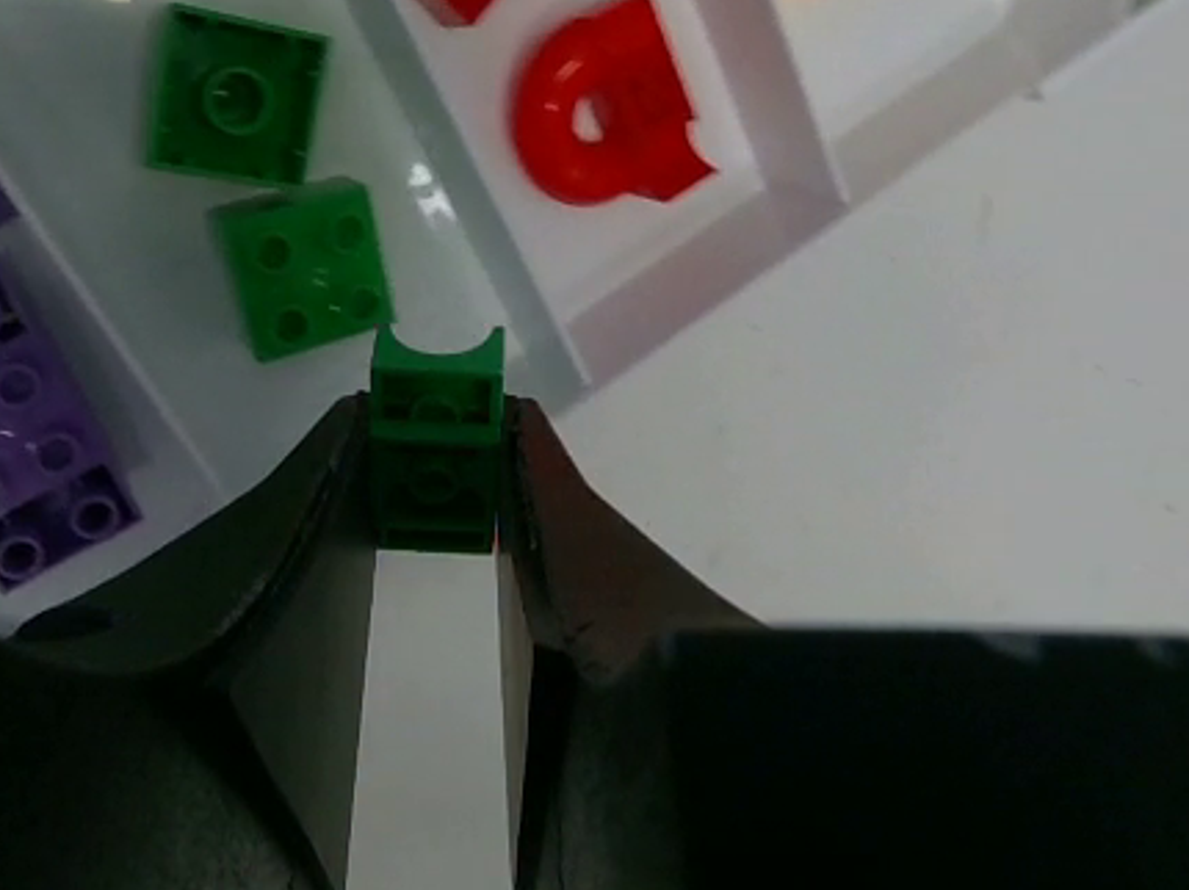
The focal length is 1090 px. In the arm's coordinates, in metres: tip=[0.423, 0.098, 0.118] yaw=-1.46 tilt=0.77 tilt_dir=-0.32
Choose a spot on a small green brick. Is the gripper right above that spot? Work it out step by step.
Small green brick: pixel (432, 396)
Where the gripper would land: (302, 297)
Offset right in the picture ~ -0.006 m, ignoring height (the point only appears right of the landing spot because of the viewpoint)
Offset up in the picture ~ 0.008 m, ignoring height (the point only appears below the landing spot because of the viewpoint)
Picture right, in the arm's axes = (cos(yaw), sin(yaw)) = (cos(-1.46), sin(-1.46)) = (0.111, -0.994)
Picture up, in the arm's axes = (-sin(yaw), cos(yaw)) = (0.994, 0.111)
Move = offset right * picture right + offset up * picture up = -0.006 * (0.111, -0.994) + 0.008 * (0.994, 0.111) = (0.007, 0.007) m
Target = tip + move = (0.423, 0.098) + (0.007, 0.007) = (0.430, 0.105) m
Length of the move = sqrt(0.007**2 + 0.007**2) = 0.010 m
Lined up (within 0.02 m)? 0.010 < 0.02, so yes
